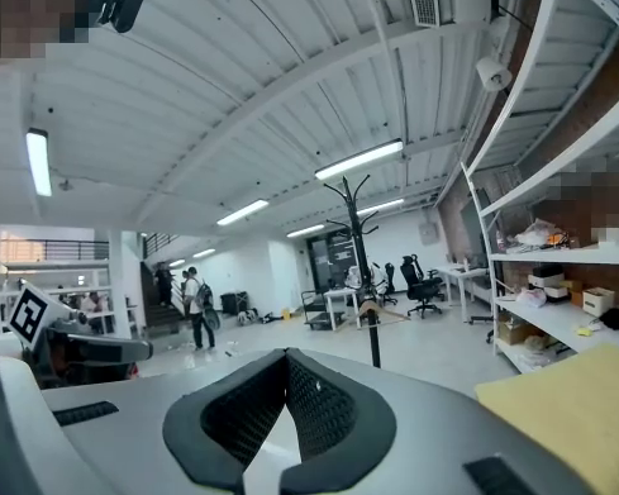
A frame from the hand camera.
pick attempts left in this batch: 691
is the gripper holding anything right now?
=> No, the black fingers have nothing between them.
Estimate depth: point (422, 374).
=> About 1.63 m.
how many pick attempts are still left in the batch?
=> 691 pick attempts
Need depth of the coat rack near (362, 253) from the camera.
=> About 1.17 m.
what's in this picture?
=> A wide-angle view past a gripper's black fingers into a white workshop-style room with a coat stand, desks, office chairs, shelves on the right and a person standing with a backpack.
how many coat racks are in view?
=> Just one
